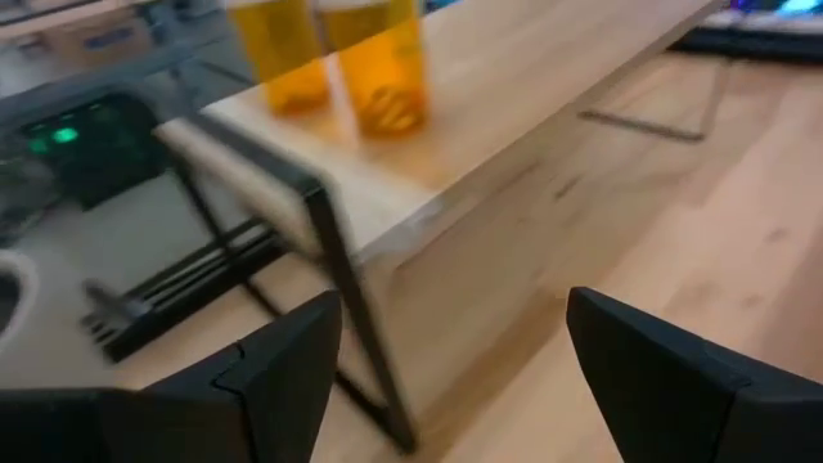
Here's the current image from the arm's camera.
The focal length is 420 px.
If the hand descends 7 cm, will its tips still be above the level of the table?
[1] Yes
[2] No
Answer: 1
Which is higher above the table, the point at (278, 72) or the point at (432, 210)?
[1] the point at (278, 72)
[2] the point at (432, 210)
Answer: 1
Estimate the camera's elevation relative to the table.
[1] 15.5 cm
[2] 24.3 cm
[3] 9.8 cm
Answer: 2
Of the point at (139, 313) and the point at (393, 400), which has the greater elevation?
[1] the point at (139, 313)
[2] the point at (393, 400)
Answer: 2
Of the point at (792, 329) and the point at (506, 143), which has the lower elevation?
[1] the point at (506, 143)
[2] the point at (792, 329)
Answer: 2
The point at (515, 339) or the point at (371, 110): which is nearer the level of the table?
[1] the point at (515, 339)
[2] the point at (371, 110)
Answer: 1
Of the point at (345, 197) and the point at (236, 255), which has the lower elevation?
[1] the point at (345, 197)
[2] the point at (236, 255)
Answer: 2
